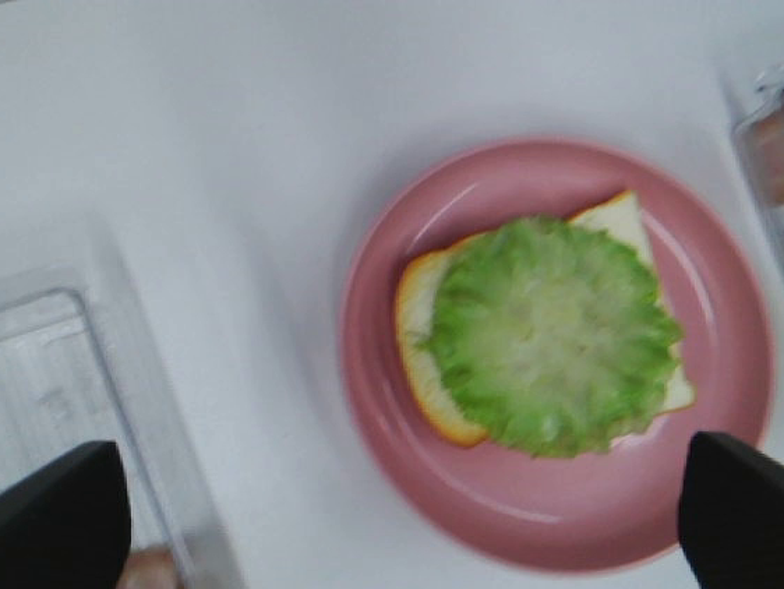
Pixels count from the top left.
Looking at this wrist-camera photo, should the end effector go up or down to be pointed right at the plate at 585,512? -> The answer is down.
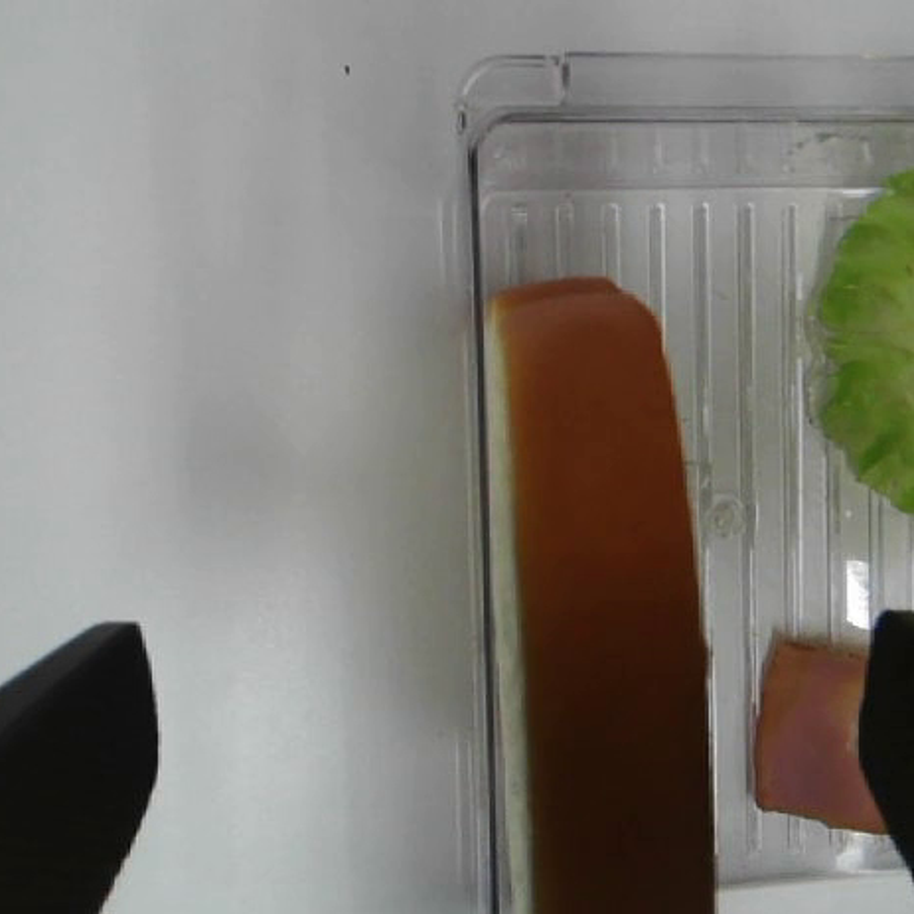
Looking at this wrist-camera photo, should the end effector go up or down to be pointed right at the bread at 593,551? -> The answer is up.
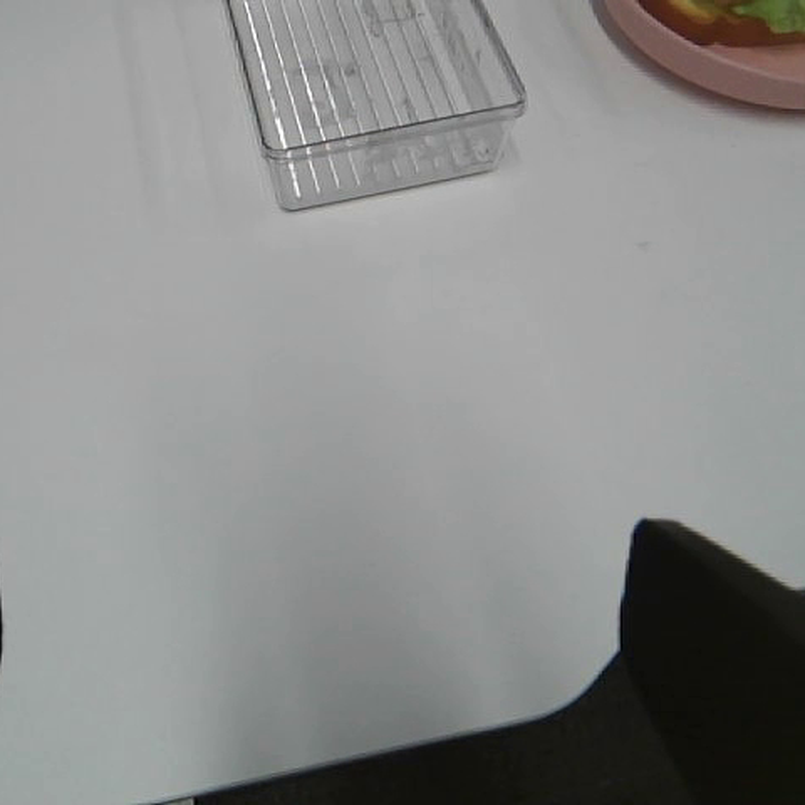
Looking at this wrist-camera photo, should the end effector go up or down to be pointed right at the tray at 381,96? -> The answer is up.
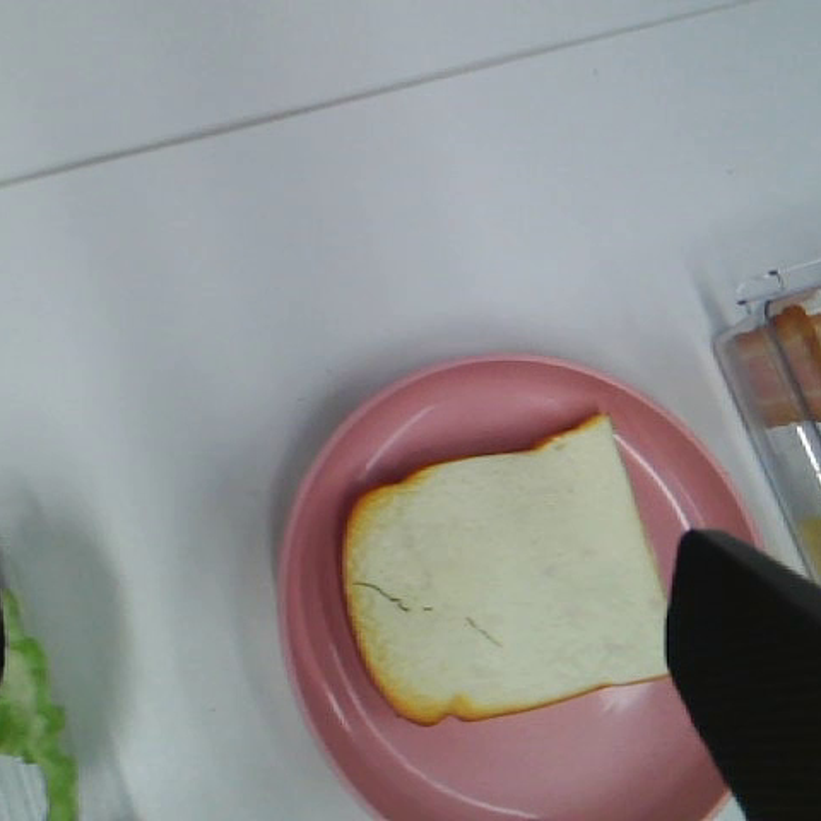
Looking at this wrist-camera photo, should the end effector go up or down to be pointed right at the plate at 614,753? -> The answer is down.
